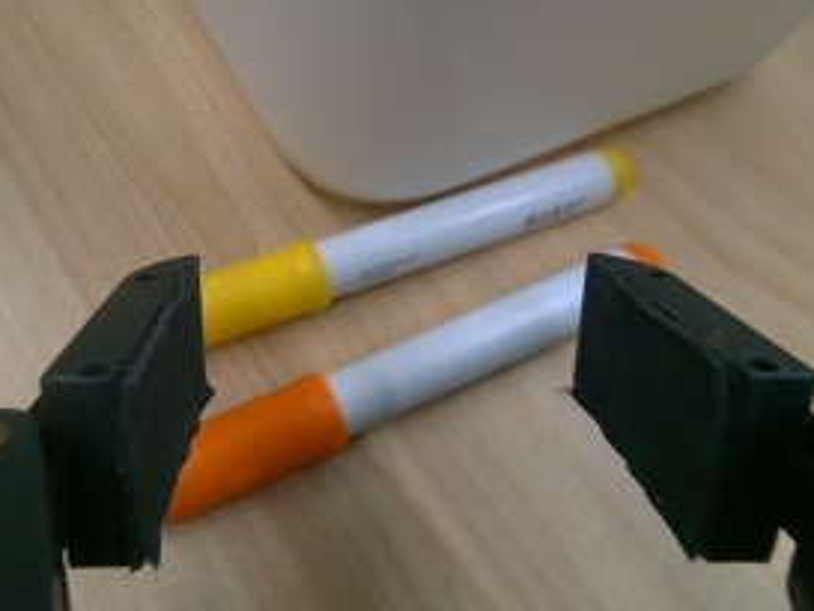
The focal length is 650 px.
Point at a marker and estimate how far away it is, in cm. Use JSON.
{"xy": [278, 287], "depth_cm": 14.7}
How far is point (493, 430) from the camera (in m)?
0.148
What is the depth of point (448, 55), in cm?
11.8
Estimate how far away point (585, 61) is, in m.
0.139
